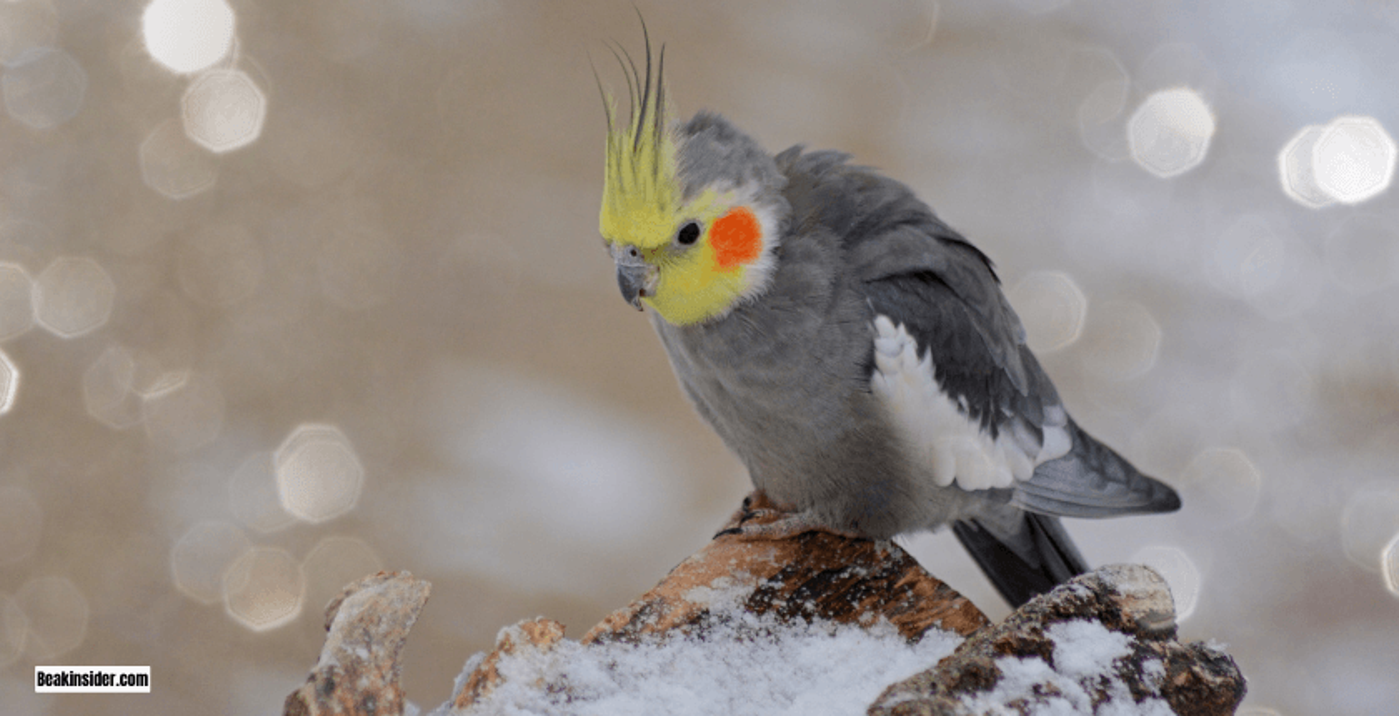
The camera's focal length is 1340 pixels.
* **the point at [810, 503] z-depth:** 31.5 centimeters
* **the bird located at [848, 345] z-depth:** 29.8 centimeters
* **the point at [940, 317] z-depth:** 31.0 centimeters
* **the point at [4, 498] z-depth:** 42.5 centimeters
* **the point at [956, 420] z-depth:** 31.0 centimeters
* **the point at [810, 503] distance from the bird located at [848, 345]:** 4.1 centimeters
